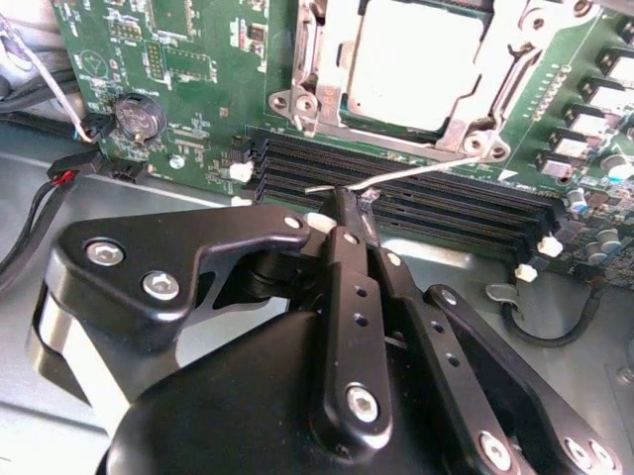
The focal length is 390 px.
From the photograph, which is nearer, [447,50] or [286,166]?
[447,50]

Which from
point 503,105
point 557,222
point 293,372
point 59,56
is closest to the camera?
point 293,372

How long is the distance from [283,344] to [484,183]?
0.138 m

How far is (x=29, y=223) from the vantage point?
17.5 cm

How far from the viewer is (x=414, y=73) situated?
139 millimetres

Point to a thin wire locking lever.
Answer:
(416, 171)

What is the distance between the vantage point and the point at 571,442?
3.06 inches

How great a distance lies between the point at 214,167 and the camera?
0.663 ft

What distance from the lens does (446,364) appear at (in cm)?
8.0

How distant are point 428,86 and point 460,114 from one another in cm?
1.7

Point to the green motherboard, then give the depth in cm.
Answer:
[199, 89], 17.0 cm

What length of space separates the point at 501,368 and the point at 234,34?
145mm

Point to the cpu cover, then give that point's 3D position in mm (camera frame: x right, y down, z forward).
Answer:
[451, 134], at (53, -40, 154)

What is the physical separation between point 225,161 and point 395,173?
84 millimetres

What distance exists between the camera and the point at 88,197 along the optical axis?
0.205 metres

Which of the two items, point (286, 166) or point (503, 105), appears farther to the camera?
point (286, 166)

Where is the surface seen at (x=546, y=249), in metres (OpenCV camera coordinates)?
(0.102, 0.006, 0.172)

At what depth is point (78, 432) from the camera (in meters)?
0.133

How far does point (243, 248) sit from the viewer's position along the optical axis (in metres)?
0.096

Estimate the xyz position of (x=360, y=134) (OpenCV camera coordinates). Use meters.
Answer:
(0.019, -0.043, 0.168)
